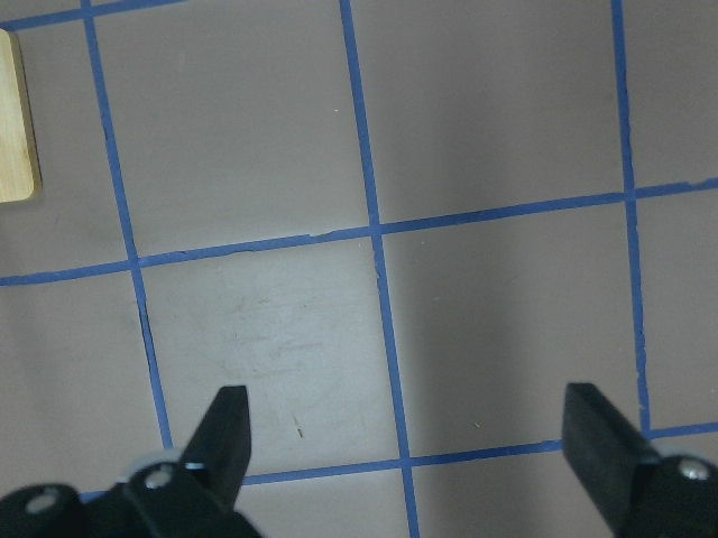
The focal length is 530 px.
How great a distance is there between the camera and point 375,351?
51.5 centimetres

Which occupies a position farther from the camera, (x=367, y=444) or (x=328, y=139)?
(x=367, y=444)

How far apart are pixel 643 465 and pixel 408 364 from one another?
41.3 centimetres

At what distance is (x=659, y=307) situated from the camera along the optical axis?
1.643ft

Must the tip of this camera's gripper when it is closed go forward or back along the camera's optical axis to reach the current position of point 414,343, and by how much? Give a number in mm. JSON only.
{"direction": "forward", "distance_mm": 353}

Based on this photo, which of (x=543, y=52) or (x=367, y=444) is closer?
(x=543, y=52)

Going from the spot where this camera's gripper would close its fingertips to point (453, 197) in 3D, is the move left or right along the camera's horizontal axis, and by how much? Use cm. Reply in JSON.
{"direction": "right", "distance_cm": 6.9}

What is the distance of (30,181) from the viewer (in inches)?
19.46

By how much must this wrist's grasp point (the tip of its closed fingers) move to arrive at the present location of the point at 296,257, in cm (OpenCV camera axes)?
(-8.0, -4.8, 34.5)

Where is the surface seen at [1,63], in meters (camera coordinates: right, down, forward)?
(-0.335, -0.187, 0.477)

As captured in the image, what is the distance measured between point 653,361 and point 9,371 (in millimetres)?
640

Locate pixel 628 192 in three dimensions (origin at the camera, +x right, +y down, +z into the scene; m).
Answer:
(0.242, -0.070, 0.486)

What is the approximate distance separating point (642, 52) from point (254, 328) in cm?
44.1

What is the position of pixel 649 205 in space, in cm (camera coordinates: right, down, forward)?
(26.1, -5.7, 48.7)

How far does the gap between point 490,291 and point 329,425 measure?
0.683 feet

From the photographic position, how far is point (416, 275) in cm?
50.3

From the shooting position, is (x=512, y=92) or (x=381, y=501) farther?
(x=381, y=501)

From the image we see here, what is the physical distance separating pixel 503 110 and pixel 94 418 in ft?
1.650

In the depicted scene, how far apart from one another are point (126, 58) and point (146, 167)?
0.100 meters

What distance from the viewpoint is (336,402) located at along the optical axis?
0.523 m

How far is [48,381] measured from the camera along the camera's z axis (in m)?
0.529

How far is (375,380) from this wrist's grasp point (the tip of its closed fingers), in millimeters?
367

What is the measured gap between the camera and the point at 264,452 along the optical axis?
1.748ft

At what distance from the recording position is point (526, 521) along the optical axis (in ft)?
1.756

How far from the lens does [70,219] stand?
505 mm
